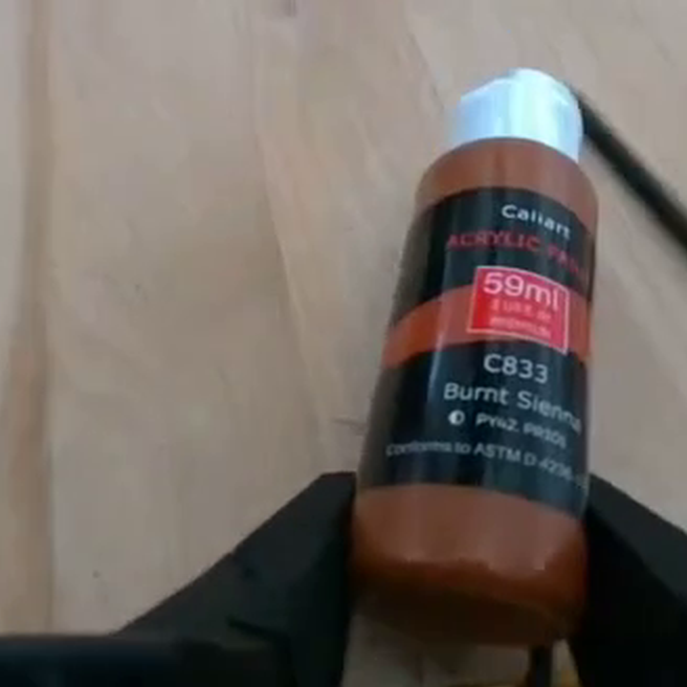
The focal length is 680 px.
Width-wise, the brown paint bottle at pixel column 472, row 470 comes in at 0.029 m.
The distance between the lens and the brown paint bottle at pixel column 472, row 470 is 0.083 m.
